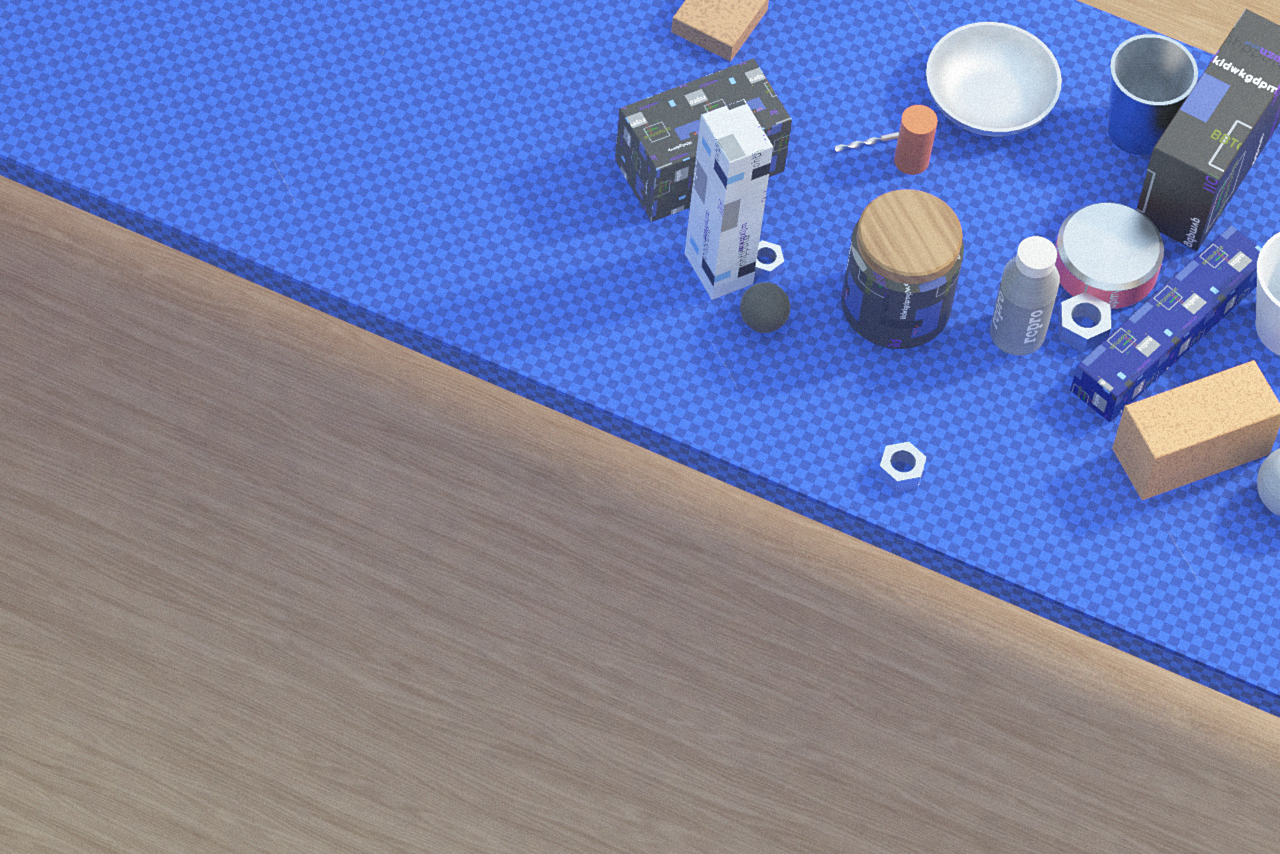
Prompt: What distance separates the cylinder located at (915, 139) from the camera, in m?
Response: 3.31

Prompt: Give me the range from the camera to the box located at (728, 198). [m]
Response: 3.15

Prompt: Is the surface at (874, 226) out past 2 m from the camera? Return a boolean.
Response: true

Prompt: Tell me how much more distant the surface at (543, 558) is than the ball located at (765, 307). [m]
Response: 0.61

Prompt: How far does the camera sit from the surface at (557, 221), in m?
Response: 3.30

Prompt: I want to know how far the surface at (622, 123) is from the camera. [m]
Response: 3.28

Prompt: In this picture, how far from the camera is the surface at (981, 7), in m?
Response: 3.44

